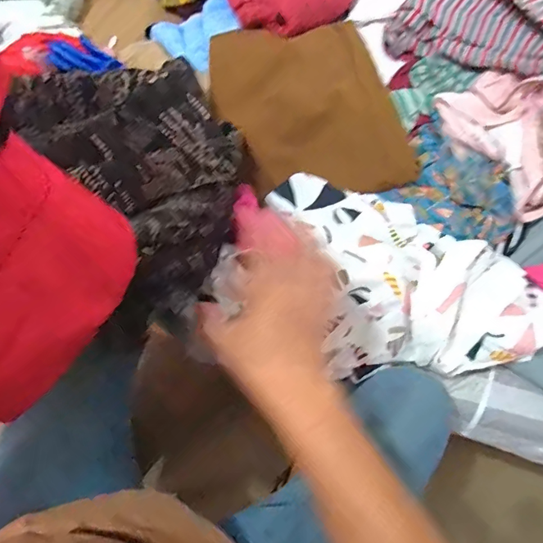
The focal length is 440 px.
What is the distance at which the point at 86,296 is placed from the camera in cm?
37.5

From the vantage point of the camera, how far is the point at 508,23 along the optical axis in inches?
24.06

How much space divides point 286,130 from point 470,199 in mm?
284

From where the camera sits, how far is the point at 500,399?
1.940 ft

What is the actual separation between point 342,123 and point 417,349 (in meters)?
0.339

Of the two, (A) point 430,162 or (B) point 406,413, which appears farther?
(A) point 430,162

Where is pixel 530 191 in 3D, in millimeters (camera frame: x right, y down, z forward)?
(332, -102, 557)

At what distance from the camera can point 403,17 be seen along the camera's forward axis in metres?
0.657

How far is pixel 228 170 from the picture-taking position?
0.601 m

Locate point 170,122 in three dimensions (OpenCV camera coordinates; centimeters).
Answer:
(-12.7, -18.7, 56.6)

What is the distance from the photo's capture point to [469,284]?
1.879ft

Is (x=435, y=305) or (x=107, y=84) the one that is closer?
(x=435, y=305)

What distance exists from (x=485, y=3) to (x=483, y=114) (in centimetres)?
16.8

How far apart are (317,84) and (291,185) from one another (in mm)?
157

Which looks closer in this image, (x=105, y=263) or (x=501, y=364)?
(x=105, y=263)

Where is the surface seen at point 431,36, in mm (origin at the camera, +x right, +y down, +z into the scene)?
(237, -346, 650)

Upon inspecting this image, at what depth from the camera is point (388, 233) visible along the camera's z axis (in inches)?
22.53

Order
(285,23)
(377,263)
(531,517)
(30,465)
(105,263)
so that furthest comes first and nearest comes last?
(531,517) → (285,23) → (377,263) → (30,465) → (105,263)

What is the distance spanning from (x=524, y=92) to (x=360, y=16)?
327 millimetres

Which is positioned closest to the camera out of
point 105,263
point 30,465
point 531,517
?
point 105,263

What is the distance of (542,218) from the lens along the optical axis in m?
0.578

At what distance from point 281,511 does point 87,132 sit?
490 millimetres

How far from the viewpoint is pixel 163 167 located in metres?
0.547
